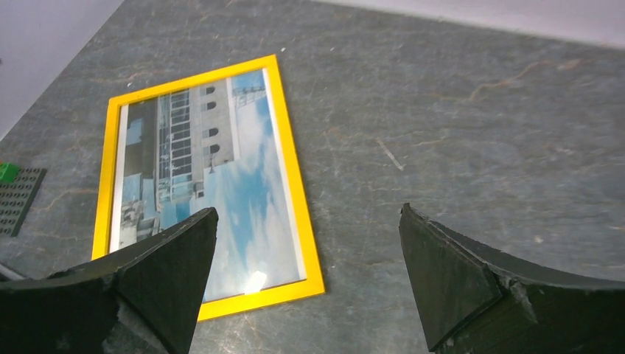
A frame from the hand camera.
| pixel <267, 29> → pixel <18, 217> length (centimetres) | 56.9 |
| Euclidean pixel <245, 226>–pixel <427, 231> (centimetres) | 39.1 |
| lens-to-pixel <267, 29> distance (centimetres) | 66.1 |
